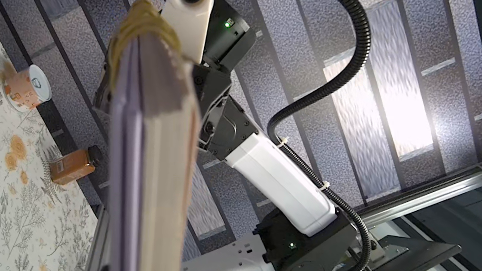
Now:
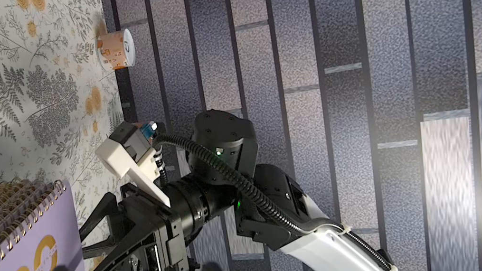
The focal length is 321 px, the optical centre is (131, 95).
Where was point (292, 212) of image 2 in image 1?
moved
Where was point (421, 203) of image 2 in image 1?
[341, 138]
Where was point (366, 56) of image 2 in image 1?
[264, 23]
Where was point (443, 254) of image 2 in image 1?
[368, 174]
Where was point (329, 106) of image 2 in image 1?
[244, 77]
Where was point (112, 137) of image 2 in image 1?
moved
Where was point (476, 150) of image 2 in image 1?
[372, 79]
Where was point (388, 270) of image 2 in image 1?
moved
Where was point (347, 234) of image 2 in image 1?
moved
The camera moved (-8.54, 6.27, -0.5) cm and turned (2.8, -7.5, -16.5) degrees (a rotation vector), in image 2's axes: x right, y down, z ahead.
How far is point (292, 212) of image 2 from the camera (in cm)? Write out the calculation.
Match in image 1: it moved, so can't triangulate
Depth ≈ 36.0 cm
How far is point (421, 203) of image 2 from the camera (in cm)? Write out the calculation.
Match in image 1: (341, 138)
Lens distortion: small, but non-square pixels can throw off triangulation
Depth ≈ 68.7 cm
